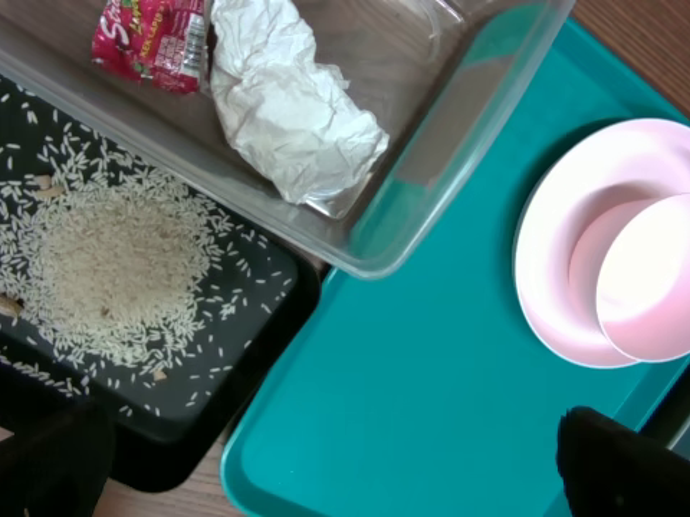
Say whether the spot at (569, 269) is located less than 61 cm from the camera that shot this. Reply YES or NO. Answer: YES.
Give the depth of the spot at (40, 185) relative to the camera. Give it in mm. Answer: Somewhere near 276 mm.
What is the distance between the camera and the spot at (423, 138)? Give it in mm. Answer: It's about 291 mm away.
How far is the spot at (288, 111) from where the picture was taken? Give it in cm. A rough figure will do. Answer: I'd estimate 25 cm.
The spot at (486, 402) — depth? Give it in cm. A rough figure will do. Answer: Maybe 38 cm.
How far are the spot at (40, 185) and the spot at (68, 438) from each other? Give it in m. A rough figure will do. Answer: 0.25 m
